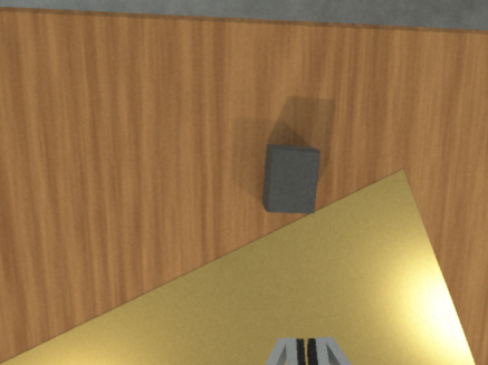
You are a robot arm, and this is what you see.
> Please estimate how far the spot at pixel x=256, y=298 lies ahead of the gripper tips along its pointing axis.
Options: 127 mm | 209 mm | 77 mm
77 mm
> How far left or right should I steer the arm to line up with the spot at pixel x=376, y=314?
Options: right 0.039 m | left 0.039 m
right 0.039 m
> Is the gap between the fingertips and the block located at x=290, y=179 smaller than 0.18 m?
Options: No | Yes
Yes
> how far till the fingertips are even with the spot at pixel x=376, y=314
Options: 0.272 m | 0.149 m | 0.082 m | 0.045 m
0.082 m
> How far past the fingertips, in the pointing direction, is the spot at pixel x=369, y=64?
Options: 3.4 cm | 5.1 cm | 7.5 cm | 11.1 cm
11.1 cm
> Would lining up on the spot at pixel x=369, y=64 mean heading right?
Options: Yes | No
Yes
